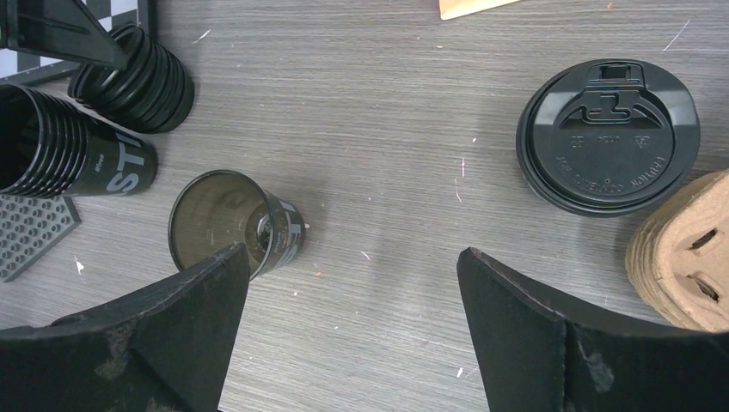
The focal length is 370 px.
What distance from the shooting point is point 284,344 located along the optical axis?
0.347 metres

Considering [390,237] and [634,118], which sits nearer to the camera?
[634,118]

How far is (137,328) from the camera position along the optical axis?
2.93 inches

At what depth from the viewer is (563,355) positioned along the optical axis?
74 mm

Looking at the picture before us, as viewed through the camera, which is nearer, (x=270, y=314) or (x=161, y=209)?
(x=270, y=314)

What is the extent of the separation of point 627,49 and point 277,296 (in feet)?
1.193

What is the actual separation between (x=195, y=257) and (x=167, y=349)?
0.218 meters

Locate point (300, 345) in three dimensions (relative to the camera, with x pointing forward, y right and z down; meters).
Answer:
(0.343, -0.055, 0.125)

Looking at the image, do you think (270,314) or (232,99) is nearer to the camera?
(270,314)

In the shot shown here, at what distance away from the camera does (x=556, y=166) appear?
0.673 ft

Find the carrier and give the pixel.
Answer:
[683,249]

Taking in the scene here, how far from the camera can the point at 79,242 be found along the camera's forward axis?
42.3 centimetres

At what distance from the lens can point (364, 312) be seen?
330mm

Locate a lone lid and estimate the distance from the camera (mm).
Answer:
[609, 138], 200 mm

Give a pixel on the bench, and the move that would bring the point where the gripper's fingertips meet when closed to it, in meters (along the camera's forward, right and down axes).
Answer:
[387, 128], offset (0.189, 0.028, -0.093)

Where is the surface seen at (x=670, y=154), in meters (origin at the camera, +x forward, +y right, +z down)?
(0.190, 0.161, -0.029)

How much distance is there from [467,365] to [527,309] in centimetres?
24.3

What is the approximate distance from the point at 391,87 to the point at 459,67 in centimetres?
6.2

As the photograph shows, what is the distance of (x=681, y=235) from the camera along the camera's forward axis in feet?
0.681

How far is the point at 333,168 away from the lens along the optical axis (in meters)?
0.349
